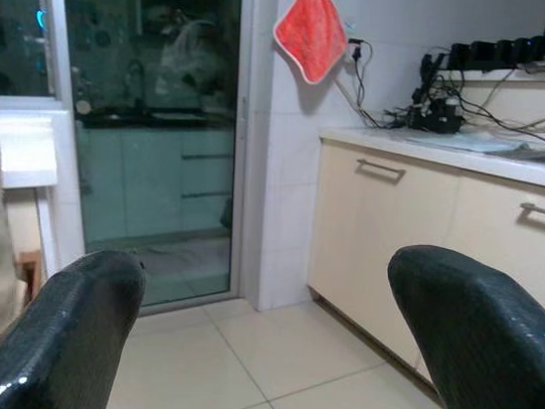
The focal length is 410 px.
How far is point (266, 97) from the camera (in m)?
1.321
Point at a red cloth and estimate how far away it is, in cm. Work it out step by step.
Location: (310, 31)
Endpoints: (293, 4), (335, 62)
Apparent span = √((335 − 293)² + (62 − 4)²) = 72 px
True span ≈ 21.5 cm
Depth = focal length × true span / apparent span = 410 × 21.5 / 72 = 122.4 cm
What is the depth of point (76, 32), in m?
1.099
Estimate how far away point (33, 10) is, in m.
1.010
